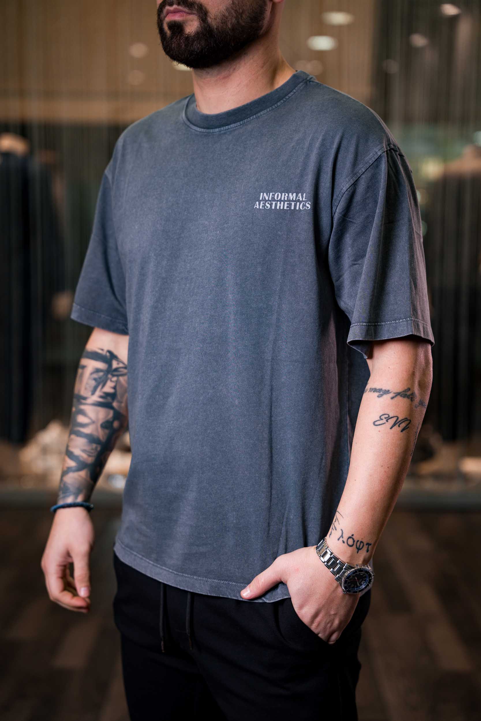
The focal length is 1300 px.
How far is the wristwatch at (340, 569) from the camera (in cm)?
165.4
